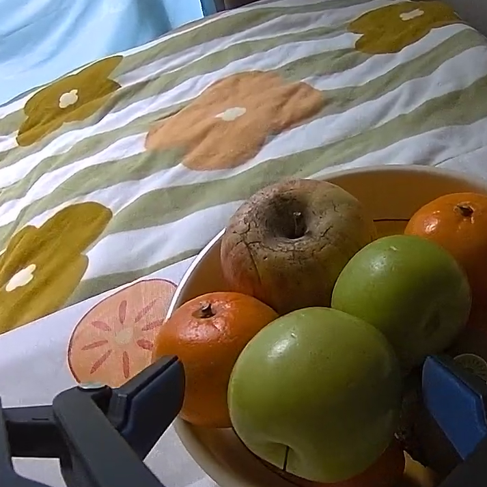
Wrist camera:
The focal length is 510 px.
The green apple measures 5.3 centimeters across.
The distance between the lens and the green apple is 13.6 centimeters.
